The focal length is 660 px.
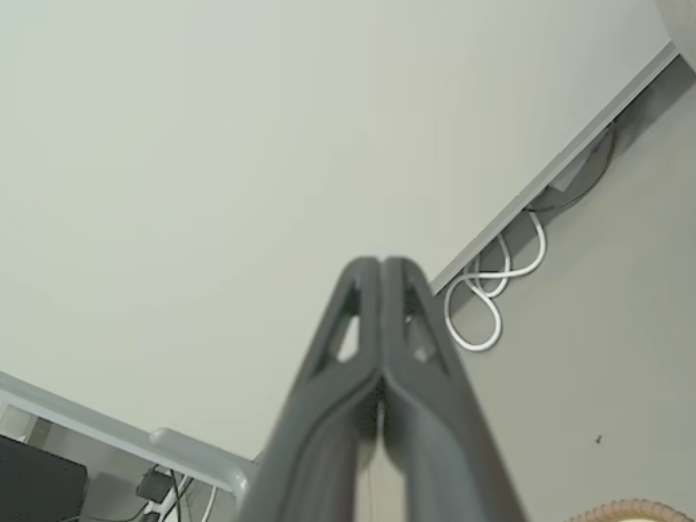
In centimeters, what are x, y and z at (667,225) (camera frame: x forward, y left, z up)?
(68.3, -34.8, 3.9)

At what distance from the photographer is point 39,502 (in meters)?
2.090

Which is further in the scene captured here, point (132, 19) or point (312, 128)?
point (312, 128)

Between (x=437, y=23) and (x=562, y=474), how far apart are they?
1.600ft

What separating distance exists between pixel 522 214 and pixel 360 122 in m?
0.302

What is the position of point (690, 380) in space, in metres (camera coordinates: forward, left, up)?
(0.577, -0.314, -0.110)

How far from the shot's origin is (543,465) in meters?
0.671

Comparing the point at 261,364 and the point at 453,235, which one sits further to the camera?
the point at 261,364

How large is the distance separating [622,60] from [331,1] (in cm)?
33.6

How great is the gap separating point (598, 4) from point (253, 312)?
571 mm

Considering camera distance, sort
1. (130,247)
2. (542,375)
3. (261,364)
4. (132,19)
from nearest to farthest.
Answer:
(132,19) < (542,375) < (130,247) < (261,364)

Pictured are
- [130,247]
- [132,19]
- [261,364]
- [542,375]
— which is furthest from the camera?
[261,364]

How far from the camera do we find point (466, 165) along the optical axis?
2.549 feet

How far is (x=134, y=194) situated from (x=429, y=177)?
0.351 meters

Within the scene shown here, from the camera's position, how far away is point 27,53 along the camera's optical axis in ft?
2.212

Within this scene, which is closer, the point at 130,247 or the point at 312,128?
the point at 312,128

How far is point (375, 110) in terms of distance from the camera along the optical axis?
73.2 centimetres

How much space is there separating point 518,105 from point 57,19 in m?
0.500

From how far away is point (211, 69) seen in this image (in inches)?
27.38

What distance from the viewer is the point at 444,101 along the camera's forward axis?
72.9 centimetres

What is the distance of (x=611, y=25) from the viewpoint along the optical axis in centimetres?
68.8

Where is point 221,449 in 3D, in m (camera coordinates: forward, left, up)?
(1.047, 0.201, -0.298)

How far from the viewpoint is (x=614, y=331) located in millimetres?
678
